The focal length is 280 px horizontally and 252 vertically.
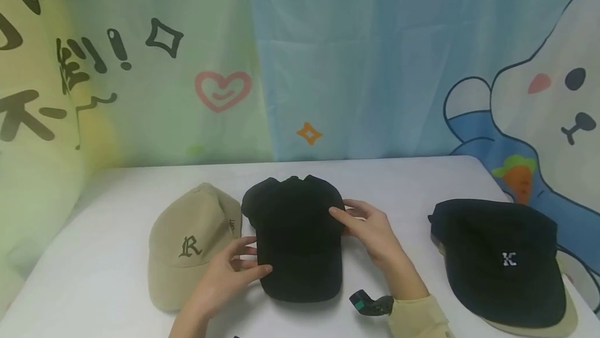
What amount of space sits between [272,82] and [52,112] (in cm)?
39.8

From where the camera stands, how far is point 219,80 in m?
0.575

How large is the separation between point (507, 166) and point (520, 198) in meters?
0.087

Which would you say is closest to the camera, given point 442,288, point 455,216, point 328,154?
point 442,288

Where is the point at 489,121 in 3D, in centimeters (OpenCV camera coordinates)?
(41.0, -11.5, 65.0)

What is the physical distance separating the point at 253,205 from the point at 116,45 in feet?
1.345

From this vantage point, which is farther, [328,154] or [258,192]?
[328,154]

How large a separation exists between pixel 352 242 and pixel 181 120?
19.12 inches

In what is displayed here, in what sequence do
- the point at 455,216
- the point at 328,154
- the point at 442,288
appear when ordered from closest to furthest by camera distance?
1. the point at 442,288
2. the point at 455,216
3. the point at 328,154

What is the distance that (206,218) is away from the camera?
515 mm

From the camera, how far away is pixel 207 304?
0.369m

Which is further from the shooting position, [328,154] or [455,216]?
[328,154]

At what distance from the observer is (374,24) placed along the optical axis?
0.494 metres

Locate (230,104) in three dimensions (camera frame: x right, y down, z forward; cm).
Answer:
(-15.8, -16.1, 63.6)

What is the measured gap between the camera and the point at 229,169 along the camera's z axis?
76.2cm

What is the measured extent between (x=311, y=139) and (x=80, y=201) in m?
0.557

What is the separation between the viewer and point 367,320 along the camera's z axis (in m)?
0.458

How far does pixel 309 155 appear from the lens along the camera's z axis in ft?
2.418

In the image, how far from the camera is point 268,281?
459 millimetres

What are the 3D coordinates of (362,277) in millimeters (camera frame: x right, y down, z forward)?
(110, 215, 509)

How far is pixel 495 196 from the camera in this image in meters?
0.651

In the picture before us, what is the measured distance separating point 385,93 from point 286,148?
26.6cm
